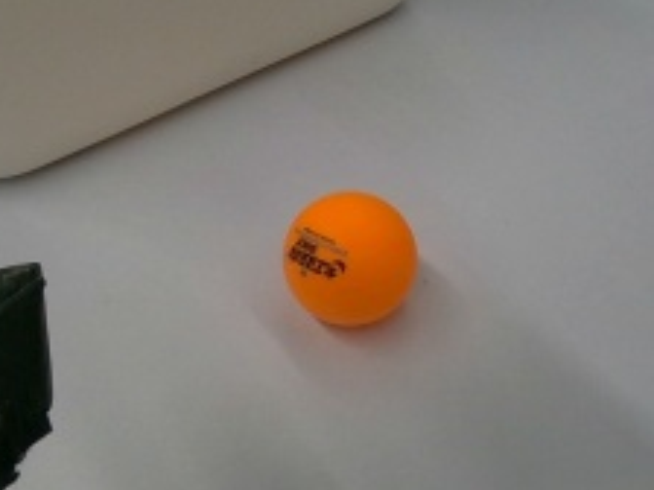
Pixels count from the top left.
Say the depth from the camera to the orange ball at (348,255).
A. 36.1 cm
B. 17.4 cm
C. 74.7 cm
B
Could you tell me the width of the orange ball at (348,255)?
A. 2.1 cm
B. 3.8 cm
B
